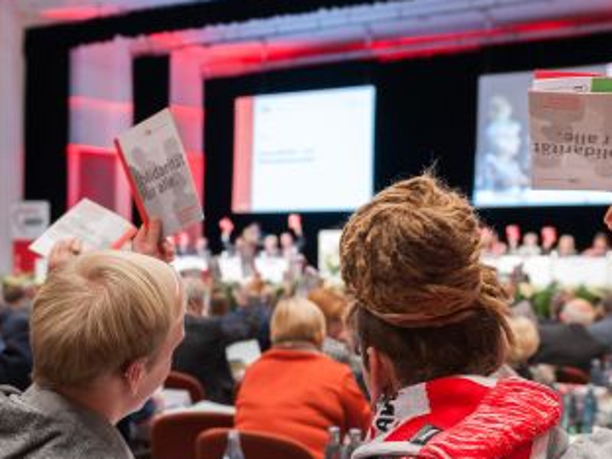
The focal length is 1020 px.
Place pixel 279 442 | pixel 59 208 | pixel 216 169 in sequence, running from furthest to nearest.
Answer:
pixel 216 169
pixel 59 208
pixel 279 442

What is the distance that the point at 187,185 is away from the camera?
7.37 ft

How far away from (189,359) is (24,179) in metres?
10.3

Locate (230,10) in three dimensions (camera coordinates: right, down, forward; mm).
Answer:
(-985, -2850, 13570)

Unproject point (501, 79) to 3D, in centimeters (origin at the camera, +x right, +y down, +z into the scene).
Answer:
(286, -218, 1500)

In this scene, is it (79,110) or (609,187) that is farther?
(79,110)

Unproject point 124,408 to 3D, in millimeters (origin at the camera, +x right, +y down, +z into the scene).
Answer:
(-273, 270, 1519)

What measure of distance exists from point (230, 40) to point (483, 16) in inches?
169

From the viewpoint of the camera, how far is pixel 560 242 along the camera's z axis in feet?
44.7

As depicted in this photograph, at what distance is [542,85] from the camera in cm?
125

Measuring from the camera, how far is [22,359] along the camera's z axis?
6.99 ft

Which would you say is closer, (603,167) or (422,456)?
(422,456)

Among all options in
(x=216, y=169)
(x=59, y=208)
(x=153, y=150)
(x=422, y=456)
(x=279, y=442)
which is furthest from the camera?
(x=216, y=169)

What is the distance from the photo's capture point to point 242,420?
3672 mm

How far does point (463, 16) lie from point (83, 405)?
48.6 ft

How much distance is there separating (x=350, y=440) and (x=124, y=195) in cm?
1428

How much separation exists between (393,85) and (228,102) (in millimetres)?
3107

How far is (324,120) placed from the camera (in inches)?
641

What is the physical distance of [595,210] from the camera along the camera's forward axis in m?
14.5

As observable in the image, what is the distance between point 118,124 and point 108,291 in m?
15.5

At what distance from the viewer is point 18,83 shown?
15.2m

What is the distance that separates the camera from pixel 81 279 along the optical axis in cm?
152

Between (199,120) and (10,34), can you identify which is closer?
(10,34)
